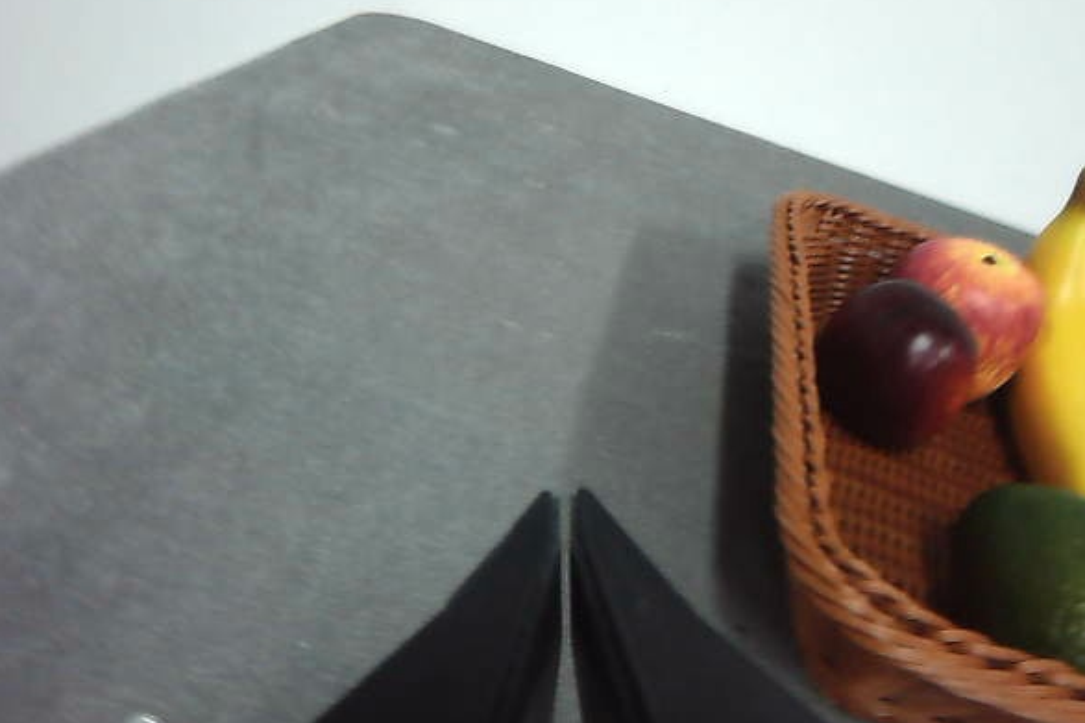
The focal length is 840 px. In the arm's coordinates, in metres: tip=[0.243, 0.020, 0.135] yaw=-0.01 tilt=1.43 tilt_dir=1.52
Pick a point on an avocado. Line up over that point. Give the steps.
Avocado: at (1056, 581)
Where the gripper would land: below the picture
Offset right in the picture ≈ 0.163 m
Offset up in the picture ≈ 0.082 m
Picture right, in the arm's axes = (cos(yaw), sin(yaw)) = (cos(-0.01), sin(-0.01)) = (1.000, -0.010)
Picture up, in the arm's axes = (-sin(yaw), cos(yaw)) = (0.010, 1.000)
Move = offset right × picture right + offset up × picture up = 0.163 × (1.000, -0.010) + 0.082 × (0.010, 1.000) = (0.164, 0.080) m
Target = tip + move = (0.243, 0.020) + (0.164, 0.080) = (0.407, 0.100) m
Distance to move = √(0.164² + 0.080²) = 0.182 m
Lined up before moving (within 0.02 m)? 0.182 ≥ 0.02, so no
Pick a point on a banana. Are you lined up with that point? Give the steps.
Banana: at (1074, 361)
Where the gripper would land: below the picture
Offset right in the picture ≈ 0.252 m
Offset up in the picture ≈ 0.229 m
Picture right, in the arm's axes = (cos(yaw), sin(yaw)) = (cos(-0.01), sin(-0.01)) = (1.000, -0.010)
Picture up, in the arm's axes = (-sin(yaw), cos(yaw)) = (0.010, 1.000)
Move = offset right × picture right + offset up × picture up = 0.252 × (1.000, -0.010) + 0.229 × (0.010, 1.000) = (0.254, 0.226) m
Target = tip + move = (0.243, 0.020) + (0.254, 0.226) = (0.497, 0.246) m
Distance to move = √(0.254² + 0.226²) = 0.340 m
Lined up (within 0.02 m)? 0.340 ≥ 0.02, so no
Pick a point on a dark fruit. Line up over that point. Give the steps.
Dark fruit: at (893, 361)
Where the gripper would land: below the picture
Offset right in the picture ≈ 0.150 m
Offset up in the picture ≈ 0.191 m
Picture right, in the arm's axes = (cos(yaw), sin(yaw)) = (cos(-0.01), sin(-0.01)) = (1.000, -0.010)
Picture up, in the arm's axes = (-sin(yaw), cos(yaw)) = (0.010, 1.000)
Move = offset right × picture right + offset up × picture up = 0.150 × (1.000, -0.010) + 0.191 × (0.010, 1.000) = (0.152, 0.190) m
Target = tip + move = (0.243, 0.020) + (0.152, 0.190) = (0.395, 0.210) m
Distance to move = √(0.152² + 0.190²) = 0.243 m
Lined up before moving (within 0.02 m)? 0.243 ≥ 0.02, so no
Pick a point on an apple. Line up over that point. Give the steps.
Apple: at (973, 291)
Where the gripper would land: below the picture
Offset right in the picture ≈ 0.195 m
Offset up in the picture ≈ 0.236 m
Picture right, in the arm's axes = (cos(yaw), sin(yaw)) = (cos(-0.01), sin(-0.01)) = (1.000, -0.010)
Picture up, in the arm's axes = (-sin(yaw), cos(yaw)) = (0.010, 1.000)
Move = offset right × picture right + offset up × picture up = 0.195 × (1.000, -0.010) + 0.236 × (0.010, 1.000) = (0.197, 0.234) m
Target = tip + move = (0.243, 0.020) + (0.197, 0.234) = (0.440, 0.254) m
Distance to move = √(0.197² + 0.234²) = 0.306 m
Lined up before moving (within 0.02 m)? 0.306 ≥ 0.02, so no
